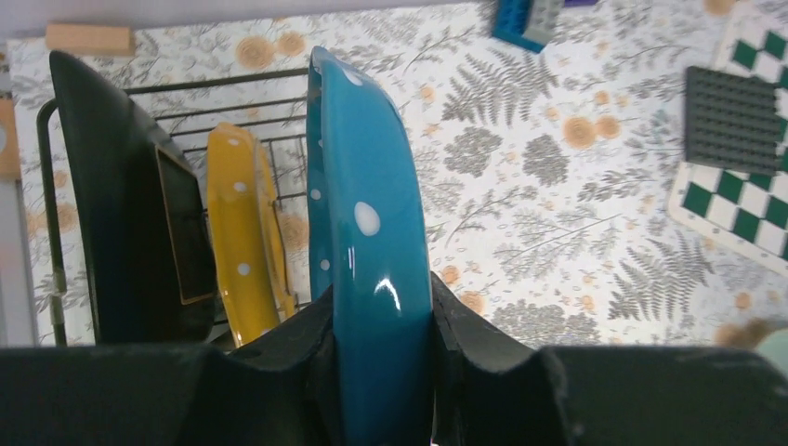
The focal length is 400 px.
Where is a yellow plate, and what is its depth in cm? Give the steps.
Location: (233, 203)
Edge pixels: (212, 237), (262, 230)
Size in pixels = √((262 − 212)² + (237 − 230)²) = 50 px
Physical size ≈ 2.7 cm
Depth = focal length × physical size ÷ size in pixels = 400 × 2.7 ÷ 50 = 21.6 cm
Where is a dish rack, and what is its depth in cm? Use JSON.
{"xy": [271, 118], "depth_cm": 42.8}
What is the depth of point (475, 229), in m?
0.448
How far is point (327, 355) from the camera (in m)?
0.078
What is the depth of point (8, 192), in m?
0.391
